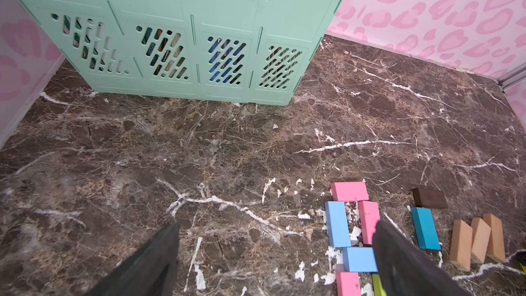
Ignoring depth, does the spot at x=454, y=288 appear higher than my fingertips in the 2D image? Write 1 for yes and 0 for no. 0.
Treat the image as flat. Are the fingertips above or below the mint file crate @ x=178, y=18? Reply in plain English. In the image, the fingertips are below the mint file crate @ x=178, y=18.
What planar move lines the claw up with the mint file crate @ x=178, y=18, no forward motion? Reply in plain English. Correction is 4 inches left and 3 inches up.
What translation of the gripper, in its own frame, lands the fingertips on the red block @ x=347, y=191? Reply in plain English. Measured from the fingertips in the tool frame, the red block @ x=347, y=191 lies 5 inches right, 7 inches down and 7 inches forward.
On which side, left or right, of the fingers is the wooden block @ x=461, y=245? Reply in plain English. My answer: right.
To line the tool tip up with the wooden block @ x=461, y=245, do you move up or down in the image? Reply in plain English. Down.
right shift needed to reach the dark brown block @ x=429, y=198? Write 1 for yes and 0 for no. 1
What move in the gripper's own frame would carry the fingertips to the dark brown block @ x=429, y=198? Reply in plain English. It's 11 inches right, 8 inches down and 9 inches forward.
